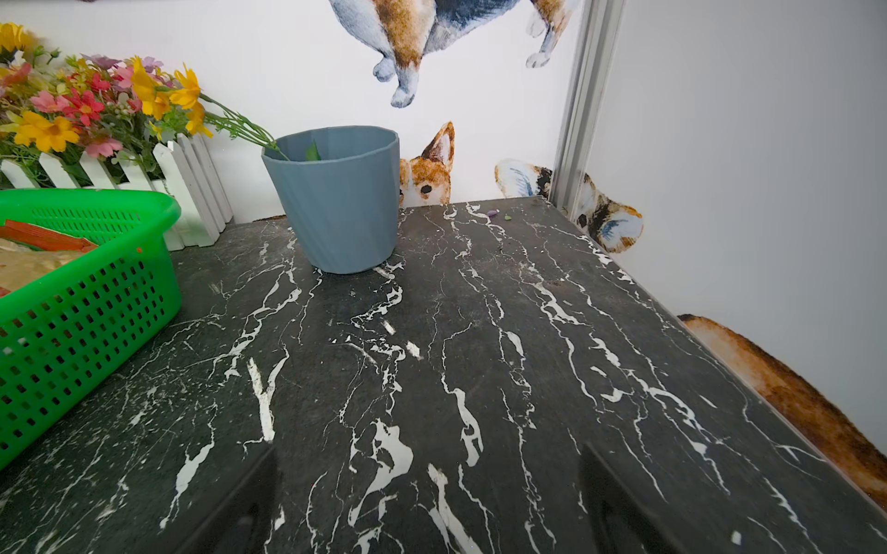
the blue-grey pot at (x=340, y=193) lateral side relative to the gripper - left
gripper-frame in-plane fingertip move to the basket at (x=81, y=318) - left 24.9 cm and down 3.2 cm
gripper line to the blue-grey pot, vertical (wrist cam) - up 2.8 cm
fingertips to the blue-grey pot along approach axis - 22.1 cm
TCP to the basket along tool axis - 12.0 cm
